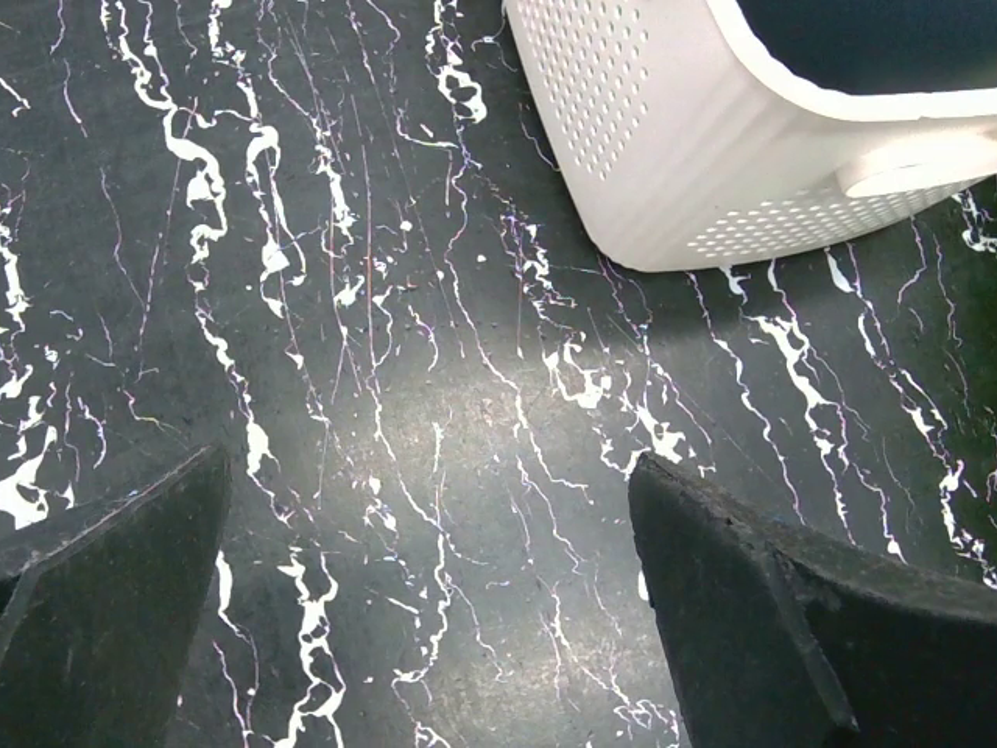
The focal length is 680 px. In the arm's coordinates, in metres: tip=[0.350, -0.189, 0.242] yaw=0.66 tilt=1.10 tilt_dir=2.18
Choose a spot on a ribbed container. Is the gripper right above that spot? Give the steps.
Ribbed container: pixel (734, 164)
Where the gripper would land: (389, 506)
Error right in the image: about 0.129 m
Error up in the image: about 0.128 m
Image right, in the arm's axes = (cos(yaw), sin(yaw)) = (cos(0.66), sin(0.66)) = (0.790, 0.613)
Image up, in the arm's axes = (-sin(yaw), cos(yaw)) = (-0.613, 0.790)
Move = error right * image right + error up * image up = 0.129 * (0.790, 0.613) + 0.128 * (-0.613, 0.790) = (0.023, 0.180) m
Goal = tip + move = (0.350, -0.189) + (0.023, 0.180) = (0.373, -0.009) m
Length of the move = sqrt(0.023^2 + 0.180^2) = 0.181 m
Lined up (within 0.02 m)? 0.181 >= 0.02, so no
